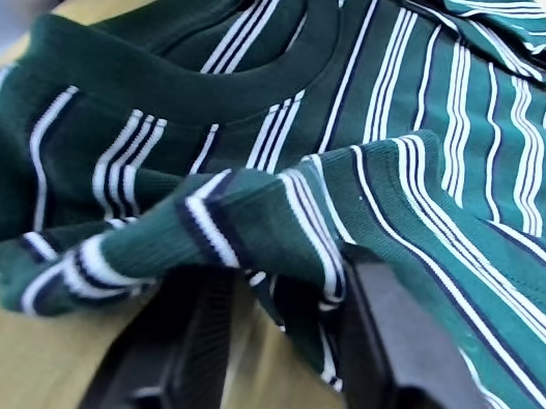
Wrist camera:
Estimate depth: the surface at x=85, y=167. No need to be exact. Say it as you would aloud. -> Eight centimetres.
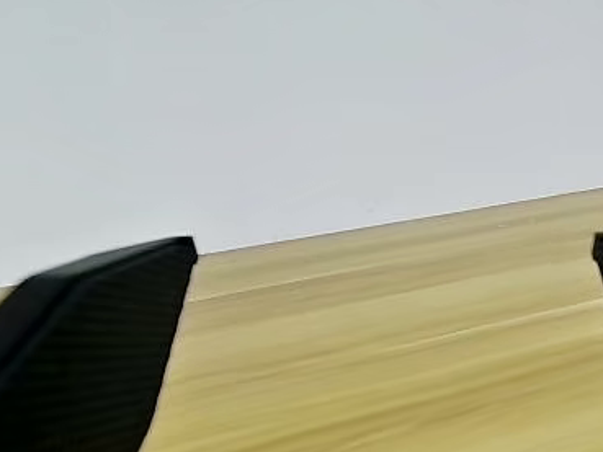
Estimate depth: the surface at x=357, y=175. No need to be exact. Say it as you would aloud. -> Sixty-eight centimetres.
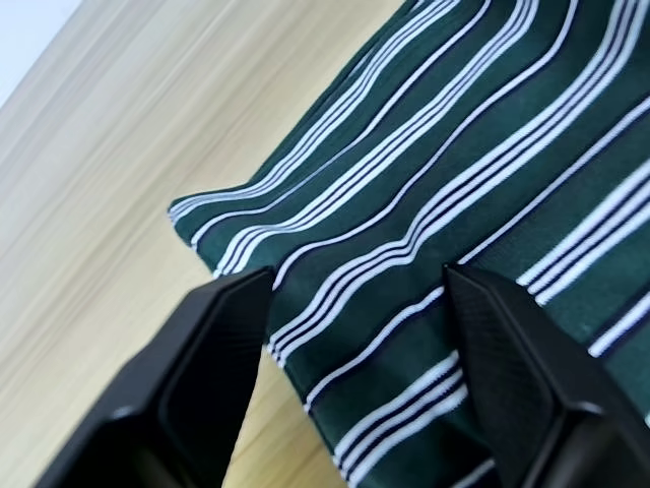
Estimate depth: the surface at x=480, y=275. No need to be exact. Say it as you would aloud. -> Eight centimetres.
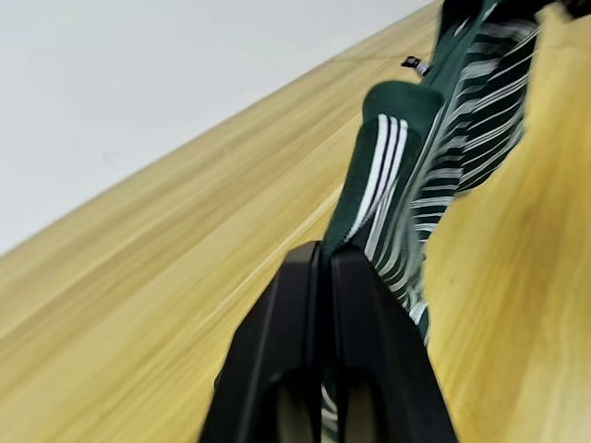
Estimate depth: the surface at x=341, y=209. No need to be exact. Say it as you would aloud. -> Nine centimetres.
